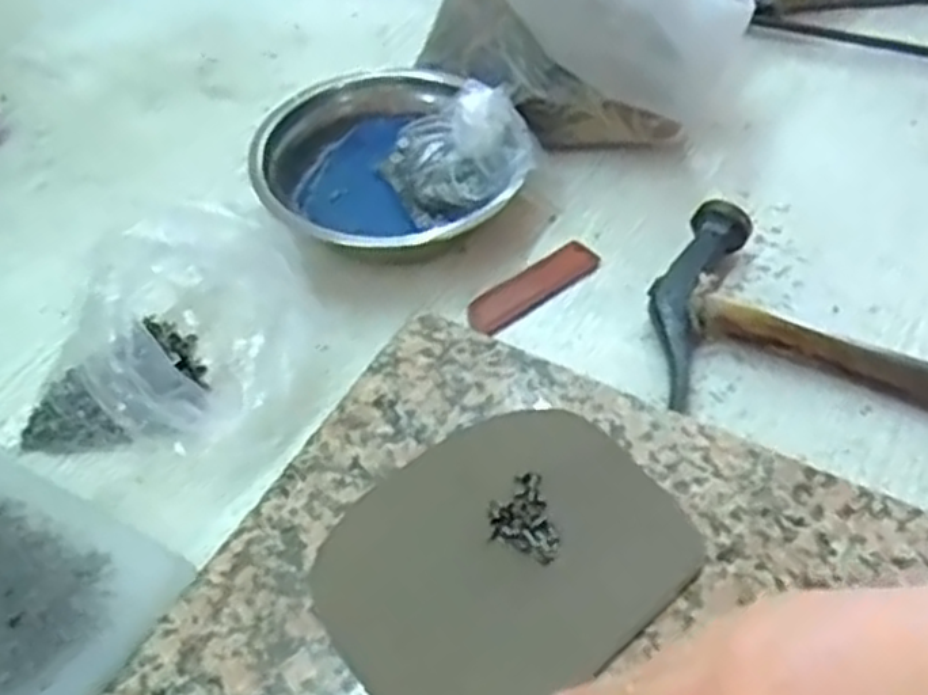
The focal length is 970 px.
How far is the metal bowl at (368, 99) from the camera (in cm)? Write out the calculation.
Endpoints: (249, 169), (528, 169)
Real size ≈ 16.8 cm
Apparent size = 528 − 249 = 279 px
Distance from the camera = focal length × real size / apparent size = 970 × 16.8 / 279 = 58.4 cm
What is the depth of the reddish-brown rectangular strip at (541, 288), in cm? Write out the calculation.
Endpoints: (470, 325), (590, 250)
Real size ≈ 8.1 cm
Apparent size = √((590 − 470)² + (325 − 250)²) = 142 px
Distance from the camera = focal length × real size / apparent size = 970 × 8.1 / 142 = 55.3 cm
